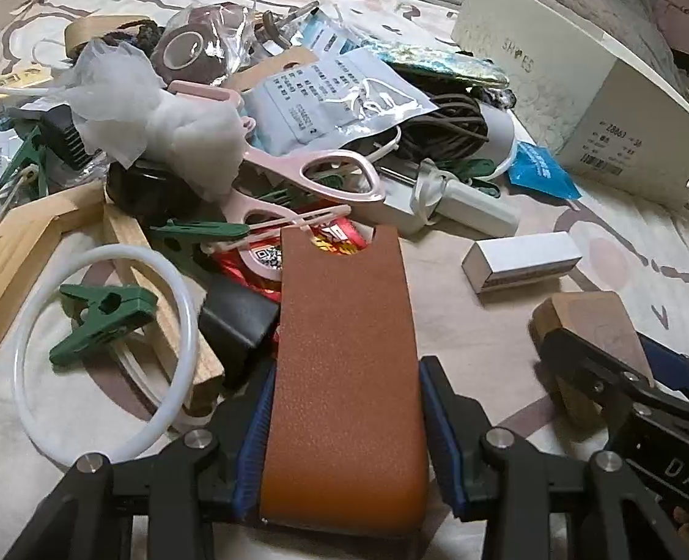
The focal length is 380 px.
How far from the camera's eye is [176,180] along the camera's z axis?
0.14 metres

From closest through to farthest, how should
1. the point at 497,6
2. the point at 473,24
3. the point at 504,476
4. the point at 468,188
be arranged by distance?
the point at 504,476 → the point at 468,188 → the point at 497,6 → the point at 473,24

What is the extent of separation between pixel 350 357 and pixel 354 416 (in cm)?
1.9

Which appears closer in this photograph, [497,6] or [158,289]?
[158,289]

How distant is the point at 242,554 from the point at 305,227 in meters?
0.12

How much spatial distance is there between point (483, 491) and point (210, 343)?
92 millimetres

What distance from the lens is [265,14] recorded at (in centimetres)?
21.8

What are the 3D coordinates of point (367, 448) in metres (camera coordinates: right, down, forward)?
(0.006, 0.045, 0.092)

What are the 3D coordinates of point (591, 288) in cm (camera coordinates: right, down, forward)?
(15.2, 0.6, 19.6)

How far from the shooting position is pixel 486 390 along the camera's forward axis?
0.468ft

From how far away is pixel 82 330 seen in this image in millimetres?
106

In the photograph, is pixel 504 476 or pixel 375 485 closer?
pixel 504 476

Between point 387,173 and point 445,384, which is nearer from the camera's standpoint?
point 445,384

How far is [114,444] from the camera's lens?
0.10 metres

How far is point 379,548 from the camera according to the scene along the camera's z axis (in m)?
0.10

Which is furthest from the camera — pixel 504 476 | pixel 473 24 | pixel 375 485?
pixel 473 24

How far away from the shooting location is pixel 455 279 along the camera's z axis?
0.17 metres

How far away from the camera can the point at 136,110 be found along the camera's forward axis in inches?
4.77

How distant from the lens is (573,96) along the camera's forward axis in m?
0.24

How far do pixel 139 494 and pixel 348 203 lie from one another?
13.3cm

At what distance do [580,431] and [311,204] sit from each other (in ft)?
0.54

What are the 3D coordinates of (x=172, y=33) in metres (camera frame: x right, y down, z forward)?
(-0.115, -0.163, 0.191)

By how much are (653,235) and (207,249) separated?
36.4 cm
